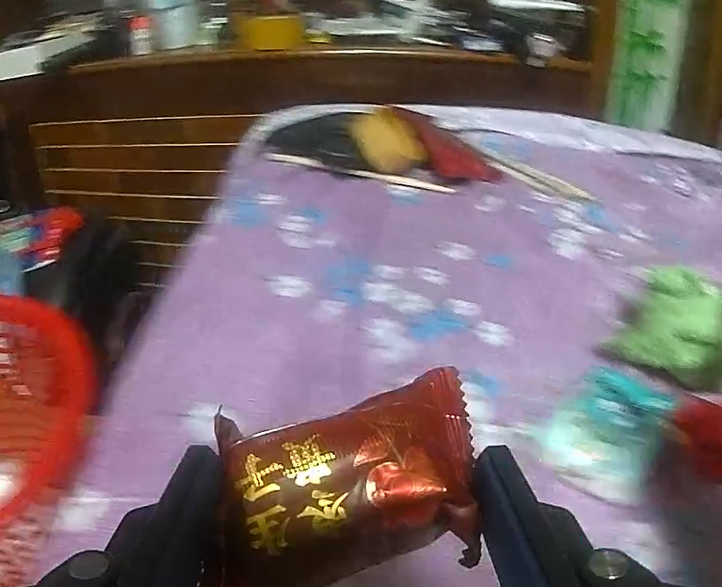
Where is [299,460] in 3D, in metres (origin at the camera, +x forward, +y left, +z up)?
(0.105, 0.012, -0.033)

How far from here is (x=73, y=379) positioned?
25.0 cm

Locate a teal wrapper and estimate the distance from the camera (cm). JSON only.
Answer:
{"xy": [609, 425], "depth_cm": 25.3}

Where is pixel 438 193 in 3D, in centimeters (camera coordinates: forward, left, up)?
(52.8, -7.6, 9.8)

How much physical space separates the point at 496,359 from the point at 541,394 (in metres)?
0.04

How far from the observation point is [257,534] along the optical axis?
0.319ft

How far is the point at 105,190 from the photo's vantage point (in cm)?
102.1

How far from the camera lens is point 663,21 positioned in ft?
2.96

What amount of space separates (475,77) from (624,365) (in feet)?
2.19

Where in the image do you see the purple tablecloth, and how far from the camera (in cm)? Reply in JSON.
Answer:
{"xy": [320, 272], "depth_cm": 39.3}

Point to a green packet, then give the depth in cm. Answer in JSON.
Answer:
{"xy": [680, 325], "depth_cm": 27.9}

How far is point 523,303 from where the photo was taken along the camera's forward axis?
37.4cm

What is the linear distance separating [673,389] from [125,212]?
1027 millimetres

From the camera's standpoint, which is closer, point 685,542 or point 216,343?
point 685,542

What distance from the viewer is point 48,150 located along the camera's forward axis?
999mm

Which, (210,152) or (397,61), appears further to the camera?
(210,152)

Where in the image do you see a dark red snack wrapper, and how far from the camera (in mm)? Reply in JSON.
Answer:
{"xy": [342, 492], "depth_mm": 101}

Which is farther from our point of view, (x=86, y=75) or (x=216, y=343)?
(x=86, y=75)

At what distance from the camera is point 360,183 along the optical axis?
540 millimetres

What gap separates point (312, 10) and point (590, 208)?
27.41 inches

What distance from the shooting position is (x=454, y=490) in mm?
105
